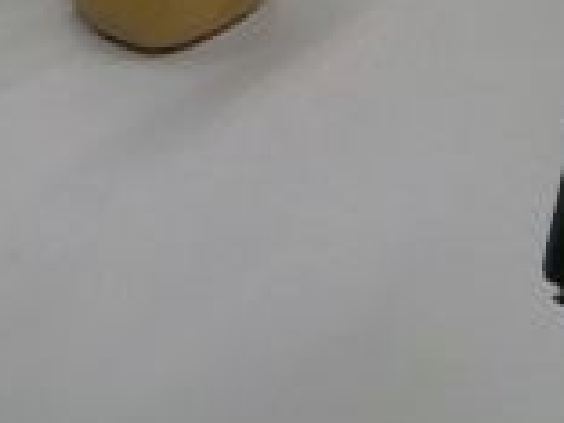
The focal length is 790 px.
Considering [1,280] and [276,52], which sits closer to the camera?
[1,280]

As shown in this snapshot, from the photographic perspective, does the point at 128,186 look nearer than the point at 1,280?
No

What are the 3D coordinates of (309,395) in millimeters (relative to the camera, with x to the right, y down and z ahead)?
(5, 43, 198)

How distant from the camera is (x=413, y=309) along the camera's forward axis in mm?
219

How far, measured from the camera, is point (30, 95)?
0.265m

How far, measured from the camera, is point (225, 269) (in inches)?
8.69

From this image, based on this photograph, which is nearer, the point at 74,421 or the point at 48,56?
the point at 74,421

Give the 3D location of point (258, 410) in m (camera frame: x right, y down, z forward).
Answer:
(-0.007, 0.046, 0.193)

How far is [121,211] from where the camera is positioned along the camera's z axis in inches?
9.11

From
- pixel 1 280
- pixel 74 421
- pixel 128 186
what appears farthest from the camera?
pixel 128 186

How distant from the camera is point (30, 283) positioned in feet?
0.688

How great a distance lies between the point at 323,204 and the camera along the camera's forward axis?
241 mm

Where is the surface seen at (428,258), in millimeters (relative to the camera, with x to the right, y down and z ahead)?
(38, 12, 231)

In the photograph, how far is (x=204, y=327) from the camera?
207 millimetres

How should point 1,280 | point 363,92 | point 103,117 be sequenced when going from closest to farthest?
point 1,280, point 103,117, point 363,92

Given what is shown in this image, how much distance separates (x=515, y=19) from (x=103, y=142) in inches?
6.66

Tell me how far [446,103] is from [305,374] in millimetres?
120

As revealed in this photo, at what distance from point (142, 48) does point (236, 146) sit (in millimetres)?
64

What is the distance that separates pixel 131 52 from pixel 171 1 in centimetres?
2.9

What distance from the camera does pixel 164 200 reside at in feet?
0.775

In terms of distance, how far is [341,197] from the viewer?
0.802 ft

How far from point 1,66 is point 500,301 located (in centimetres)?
18.2

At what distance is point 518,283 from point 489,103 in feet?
0.254
